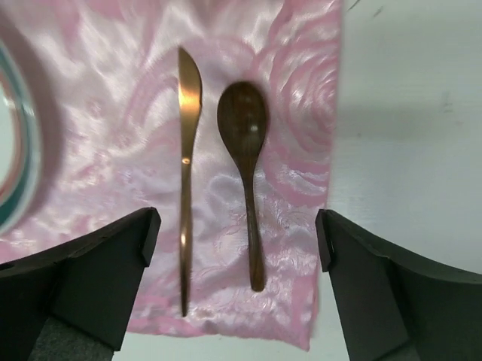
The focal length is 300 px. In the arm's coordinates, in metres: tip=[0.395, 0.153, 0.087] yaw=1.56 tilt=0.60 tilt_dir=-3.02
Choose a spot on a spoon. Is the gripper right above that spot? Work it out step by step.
Spoon: at (242, 109)
Spot straight below the gripper: (247, 181)
Gap right in the image ≈ -0.004 m
Gap up in the image ≈ 0.050 m
Image right, in the arm's axes = (cos(yaw), sin(yaw)) = (cos(1.56), sin(1.56)) = (0.011, 1.000)
Image up, in the arm's axes = (-sin(yaw), cos(yaw)) = (-1.000, 0.011)
Move = gap right * image right + gap up * image up = -0.004 * (0.011, 1.000) + 0.050 * (-1.000, 0.011) = (-0.050, -0.003) m
New position = tip + move = (0.395, 0.153) + (-0.050, -0.003) = (0.345, 0.150) m
Distance to move = sqrt((-0.050)^2 + (-0.003)^2) = 0.050 m
Lined up (within 0.02 m)? 0.050 >= 0.02, so no
